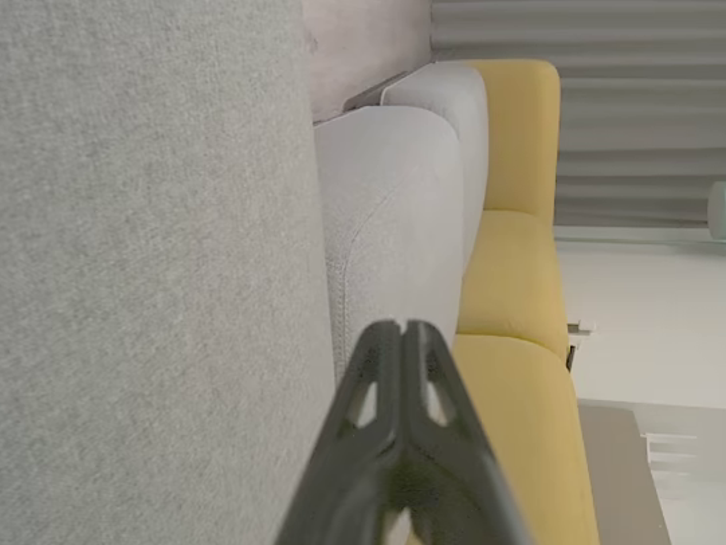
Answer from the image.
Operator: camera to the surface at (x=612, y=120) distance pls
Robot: about 3.43 metres
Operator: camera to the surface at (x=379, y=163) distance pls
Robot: about 0.91 metres
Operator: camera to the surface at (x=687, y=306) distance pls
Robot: about 2.58 metres
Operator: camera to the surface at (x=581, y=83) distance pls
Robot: about 3.40 metres
